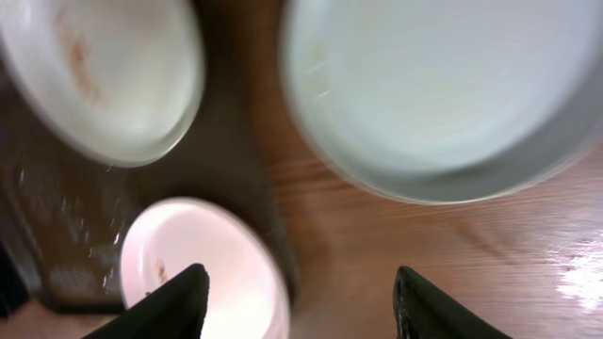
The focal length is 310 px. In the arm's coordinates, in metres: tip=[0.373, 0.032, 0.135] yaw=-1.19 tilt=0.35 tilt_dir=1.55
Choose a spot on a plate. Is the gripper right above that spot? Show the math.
Plate: at (185, 232)
Going straight down, the gripper lands at: (361, 165)
Offset right in the picture ~ -0.166 m
Offset up in the picture ~ -0.087 m
Picture right, in the arm's axes = (cos(yaw), sin(yaw)) = (cos(-1.19), sin(-1.19)) = (0.372, -0.928)
Picture up, in the arm's axes = (-sin(yaw), cos(yaw)) = (0.928, 0.372)
Move = offset right * picture right + offset up * picture up = -0.166 * (0.372, -0.928) + (-0.087) * (0.928, 0.372) = (-0.142, 0.122) m
Goal = tip + move = (0.373, 0.032) + (-0.142, 0.122) = (0.231, 0.154) m
Length of the move = sqrt((-0.142)**2 + 0.122**2) = 0.187 m
Lined up (within 0.02 m)? 0.187 >= 0.02, so no
